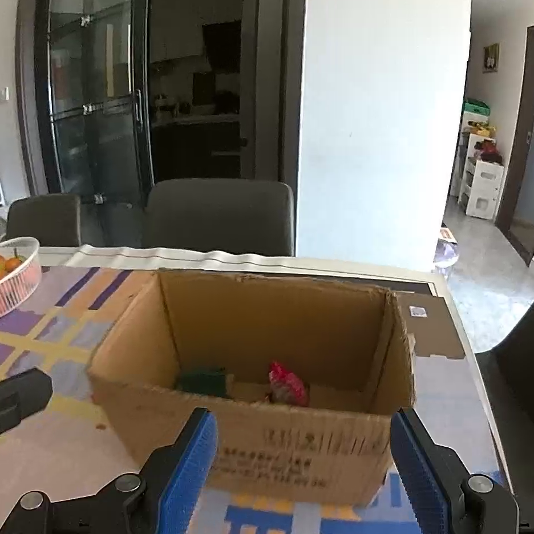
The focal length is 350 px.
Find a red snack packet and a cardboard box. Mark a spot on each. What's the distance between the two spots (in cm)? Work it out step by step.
Red snack packet: at (287, 389), depth: about 34.9 cm
Cardboard box: at (341, 337), depth: about 34.9 cm
Difference across the image: about 7.5 cm
Depth difference = 34.9 - 34.9 = 0.0 cm
Total distance = sqrt(difference across the image^2 + depth difference^2) = sqrt(7.5^2 + 0.0^2) = 7.5 cm
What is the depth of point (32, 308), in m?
0.518
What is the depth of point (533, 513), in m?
0.064
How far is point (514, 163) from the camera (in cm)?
269.1
